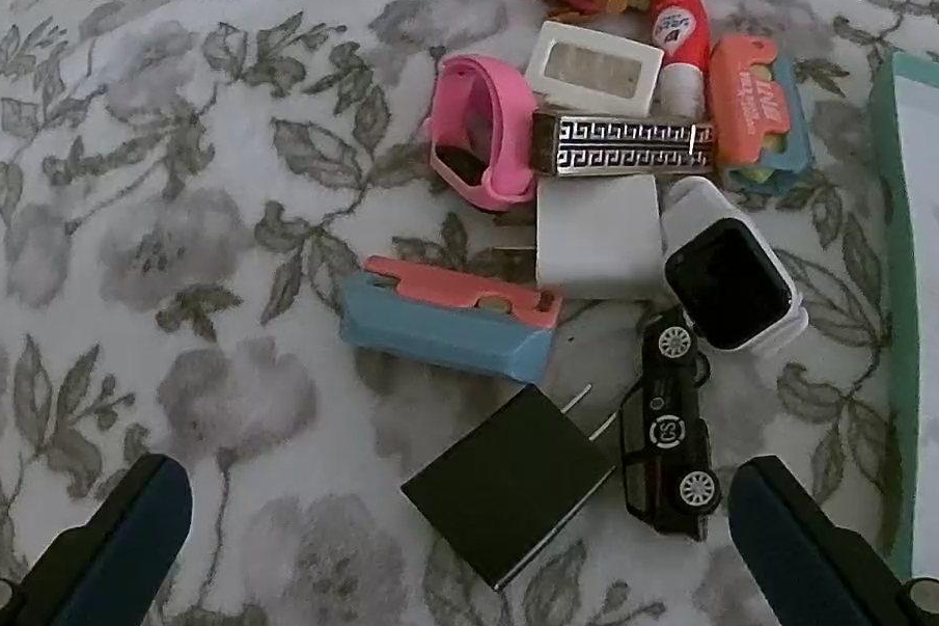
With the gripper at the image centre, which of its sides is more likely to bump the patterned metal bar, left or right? right
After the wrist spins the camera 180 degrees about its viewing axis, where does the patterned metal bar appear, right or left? left
